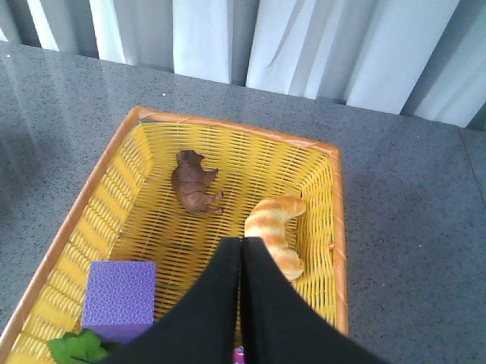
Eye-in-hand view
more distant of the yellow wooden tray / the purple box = yellow wooden tray
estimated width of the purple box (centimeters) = 6
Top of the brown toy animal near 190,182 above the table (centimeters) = 5
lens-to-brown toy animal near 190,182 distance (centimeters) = 47
